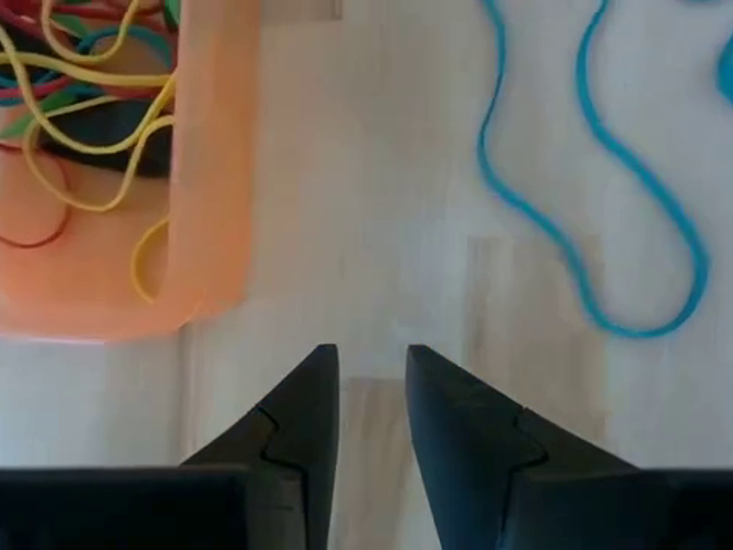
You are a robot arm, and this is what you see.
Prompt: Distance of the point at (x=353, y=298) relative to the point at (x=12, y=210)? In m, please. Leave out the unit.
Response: 0.142

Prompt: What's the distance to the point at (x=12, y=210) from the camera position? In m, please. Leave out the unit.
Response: 0.186

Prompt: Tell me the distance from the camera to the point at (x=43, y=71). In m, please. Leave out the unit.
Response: 0.161

